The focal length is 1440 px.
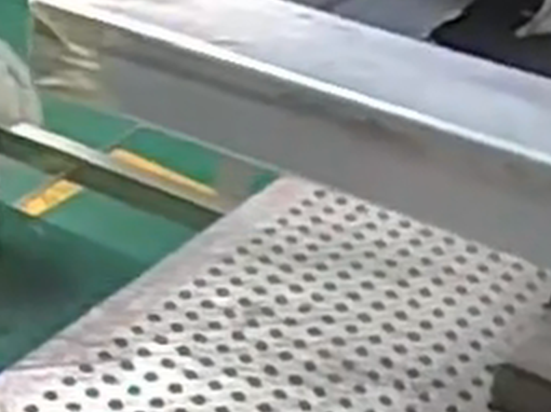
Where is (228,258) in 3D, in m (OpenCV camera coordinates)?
(-0.019, 0.020, 0.567)

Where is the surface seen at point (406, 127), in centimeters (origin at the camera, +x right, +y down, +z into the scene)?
(2.2, -1.3, 24.8)

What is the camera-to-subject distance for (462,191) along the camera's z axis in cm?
25.0

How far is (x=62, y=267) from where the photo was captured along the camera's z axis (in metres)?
0.96

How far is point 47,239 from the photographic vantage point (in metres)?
0.98

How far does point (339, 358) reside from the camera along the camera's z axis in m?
0.52

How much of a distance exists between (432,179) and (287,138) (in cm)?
2.8

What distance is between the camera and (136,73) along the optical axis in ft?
0.90

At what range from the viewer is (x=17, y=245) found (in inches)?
38.14

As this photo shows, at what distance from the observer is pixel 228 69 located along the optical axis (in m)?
0.27

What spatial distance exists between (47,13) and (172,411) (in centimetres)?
22.6

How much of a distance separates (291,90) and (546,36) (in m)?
0.10

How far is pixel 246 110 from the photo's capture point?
264mm

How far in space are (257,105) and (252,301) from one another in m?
0.28

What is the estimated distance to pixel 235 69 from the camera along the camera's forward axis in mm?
264

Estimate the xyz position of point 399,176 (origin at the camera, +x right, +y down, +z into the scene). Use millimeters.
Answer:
(21, -5, 254)

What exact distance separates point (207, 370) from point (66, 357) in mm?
50
